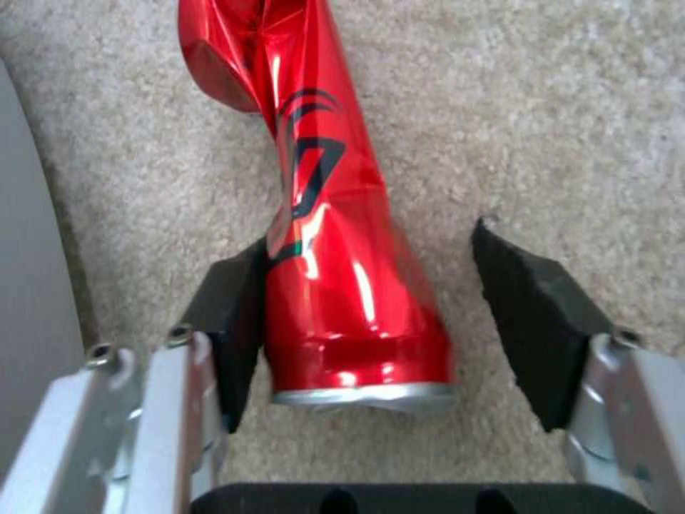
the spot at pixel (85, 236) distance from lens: 0.153 m
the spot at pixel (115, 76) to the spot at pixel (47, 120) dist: 0.034 m
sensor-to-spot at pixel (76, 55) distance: 0.162 m
